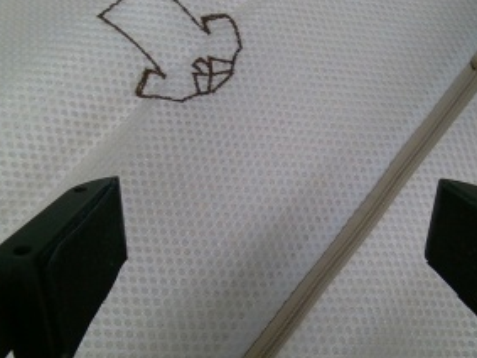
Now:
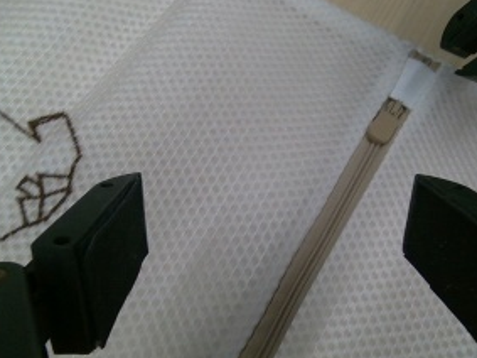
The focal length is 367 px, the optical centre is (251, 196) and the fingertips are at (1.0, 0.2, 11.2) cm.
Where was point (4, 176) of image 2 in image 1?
[183, 55]
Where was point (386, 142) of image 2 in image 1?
out of view
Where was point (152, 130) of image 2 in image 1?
[298, 35]
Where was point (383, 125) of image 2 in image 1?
out of view
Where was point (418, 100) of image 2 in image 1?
out of view
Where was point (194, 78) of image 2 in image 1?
out of view
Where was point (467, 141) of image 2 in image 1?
out of view
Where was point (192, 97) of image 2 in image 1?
[331, 13]
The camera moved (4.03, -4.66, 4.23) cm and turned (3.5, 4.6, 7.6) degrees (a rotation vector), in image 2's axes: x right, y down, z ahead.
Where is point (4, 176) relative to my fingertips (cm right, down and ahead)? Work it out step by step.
In image 1: (183, 55)
Lens distortion: small
Corrected for the turn = (183, 55) rotated by (-3.5, -4.6, -7.6) degrees = (137, 90)
Disparity in x = 137 - 4 = 133 px
Pixels from centre = 137 - 251 = -114 px
Depth = (focal length * move right - pixels from centre * move ahead) / disparity = (367 * 4.03 - (-114) * 4.23) / 133 = (1479.01 - (-482.22)) / 133 = 1961.23 / 133 = 14.7 cm
Right of the camera = (x - centre x) * depth / focal length = (4 - 251) * 14.7 / 367 = -9.9 cm
Down from the camera = (y - centre y) * depth / focal length = (176 - 196) * 14.7 / 367 = -0.8 cm
From the fingertips = (right, down, depth) - fingertips = (-9.9, -0.8, 14.7) - (1.0, 0.2, 11.2) = (-10.9, -1.0, 3.5) cm
Between the fingers? no
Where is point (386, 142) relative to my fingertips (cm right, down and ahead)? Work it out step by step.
In image 1: out of view, so can't triangulate
Estimated depth ≈ 16.8 cm
Right of the camera = (x - centre x) * depth / focal length = (386 - 251) * 16.8 / 367 = 6.2 cm
Down from the camera = (y - centre y) * depth / focal length = (142 - 196) * 16.8 / 367 = -2.5 cm
From the fingertips = (right, down, depth) - fingertips = (6.2, -2.5, 16.8) - (1.0, 0.2, 11.2) = (5.2, -2.7, 5.6) cm
Between the fingers? no
